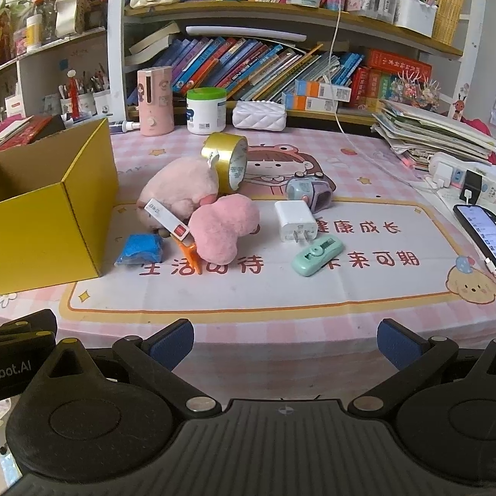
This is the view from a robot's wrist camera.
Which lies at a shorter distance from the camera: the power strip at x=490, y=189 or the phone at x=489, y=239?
phone
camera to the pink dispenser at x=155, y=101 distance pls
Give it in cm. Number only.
51.7
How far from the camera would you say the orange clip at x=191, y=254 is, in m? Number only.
0.273
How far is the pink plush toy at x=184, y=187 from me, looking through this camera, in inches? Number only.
11.3
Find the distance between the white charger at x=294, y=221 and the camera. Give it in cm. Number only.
32.2
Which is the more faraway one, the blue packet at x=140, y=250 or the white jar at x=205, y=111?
white jar
